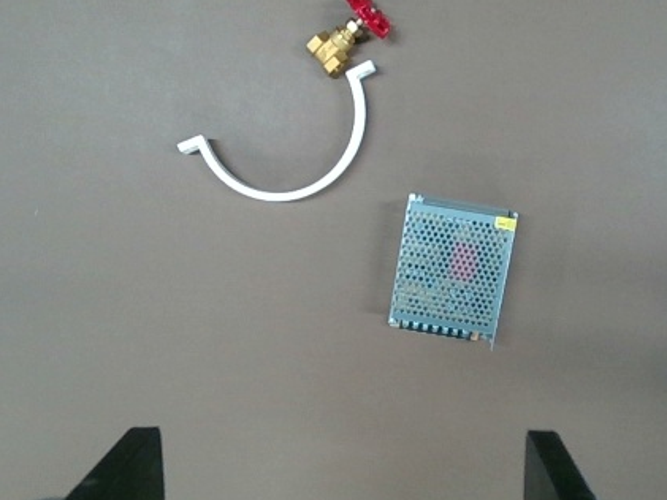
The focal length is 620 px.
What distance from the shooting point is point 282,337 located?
24.50 inches

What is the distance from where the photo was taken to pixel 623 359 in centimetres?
58.5

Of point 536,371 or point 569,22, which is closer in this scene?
point 569,22

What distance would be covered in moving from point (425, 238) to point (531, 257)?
112 mm

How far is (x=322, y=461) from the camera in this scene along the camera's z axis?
2.085ft

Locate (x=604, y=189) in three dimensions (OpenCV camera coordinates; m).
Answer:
(0.258, -0.058, 0.564)

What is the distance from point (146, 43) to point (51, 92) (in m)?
0.107

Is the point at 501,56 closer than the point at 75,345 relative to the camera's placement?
Yes

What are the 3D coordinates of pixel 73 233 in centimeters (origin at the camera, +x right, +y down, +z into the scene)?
(-25.8, -1.7, 63.3)

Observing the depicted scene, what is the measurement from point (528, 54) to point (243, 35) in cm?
27.0

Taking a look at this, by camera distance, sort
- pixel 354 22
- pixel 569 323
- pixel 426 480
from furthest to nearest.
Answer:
pixel 426 480 → pixel 569 323 → pixel 354 22

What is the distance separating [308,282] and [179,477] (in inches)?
9.78

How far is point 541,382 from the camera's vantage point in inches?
23.52

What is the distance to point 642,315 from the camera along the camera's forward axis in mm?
576

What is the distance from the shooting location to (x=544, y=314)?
1.928 ft

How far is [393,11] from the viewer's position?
566mm

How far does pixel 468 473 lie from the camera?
2.031 ft

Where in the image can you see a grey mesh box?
(453,268)

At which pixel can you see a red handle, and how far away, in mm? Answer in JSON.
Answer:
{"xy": [369, 15], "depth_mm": 530}
